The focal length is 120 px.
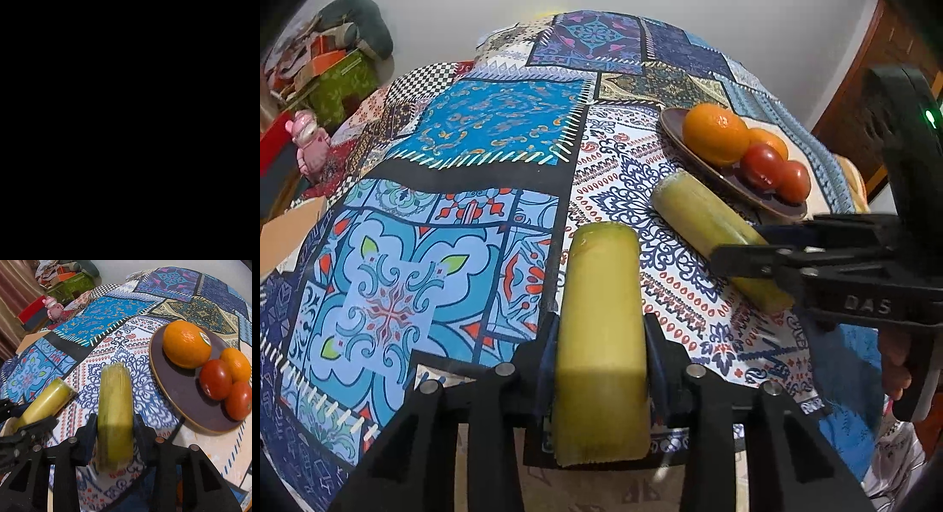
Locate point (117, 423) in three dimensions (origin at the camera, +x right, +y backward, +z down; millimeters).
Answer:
(-7, -100, 32)

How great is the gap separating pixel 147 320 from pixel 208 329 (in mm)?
141

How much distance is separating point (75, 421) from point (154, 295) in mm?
409

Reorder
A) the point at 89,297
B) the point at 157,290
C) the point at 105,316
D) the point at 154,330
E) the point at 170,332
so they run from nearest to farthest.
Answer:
the point at 170,332
the point at 154,330
the point at 105,316
the point at 157,290
the point at 89,297

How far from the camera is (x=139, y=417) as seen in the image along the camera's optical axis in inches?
4.35

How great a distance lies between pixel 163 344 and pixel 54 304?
34.61 inches

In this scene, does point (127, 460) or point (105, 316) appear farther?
point (105, 316)

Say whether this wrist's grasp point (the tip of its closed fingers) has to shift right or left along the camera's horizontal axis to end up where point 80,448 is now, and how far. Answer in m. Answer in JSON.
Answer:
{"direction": "left", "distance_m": 0.017}

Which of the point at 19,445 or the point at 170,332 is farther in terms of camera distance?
the point at 170,332

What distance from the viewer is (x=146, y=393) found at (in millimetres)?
144

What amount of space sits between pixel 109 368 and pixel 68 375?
80 millimetres

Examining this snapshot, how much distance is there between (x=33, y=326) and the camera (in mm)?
626

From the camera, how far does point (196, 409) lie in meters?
0.122

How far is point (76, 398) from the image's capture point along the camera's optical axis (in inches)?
5.86

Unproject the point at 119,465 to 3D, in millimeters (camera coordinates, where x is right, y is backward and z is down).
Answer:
(-4, -90, 70)

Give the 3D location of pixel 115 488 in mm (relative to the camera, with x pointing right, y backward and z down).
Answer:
(-8, -90, 106)

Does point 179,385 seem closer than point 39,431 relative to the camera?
No

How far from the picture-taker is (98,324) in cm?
22.6

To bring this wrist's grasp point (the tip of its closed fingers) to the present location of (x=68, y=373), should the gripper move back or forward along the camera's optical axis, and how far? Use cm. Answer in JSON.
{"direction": "forward", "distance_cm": 4.3}

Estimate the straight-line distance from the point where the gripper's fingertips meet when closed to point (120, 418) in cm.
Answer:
2.8

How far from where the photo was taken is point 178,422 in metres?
0.123

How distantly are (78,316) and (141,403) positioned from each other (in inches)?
11.29

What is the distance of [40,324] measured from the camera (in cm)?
65.6

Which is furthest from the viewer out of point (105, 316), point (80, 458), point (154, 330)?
point (105, 316)

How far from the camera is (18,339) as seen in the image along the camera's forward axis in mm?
945

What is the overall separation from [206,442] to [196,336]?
0.412 ft

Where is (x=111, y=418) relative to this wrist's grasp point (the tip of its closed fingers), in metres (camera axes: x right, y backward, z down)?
(0.000, 0.026, -0.011)
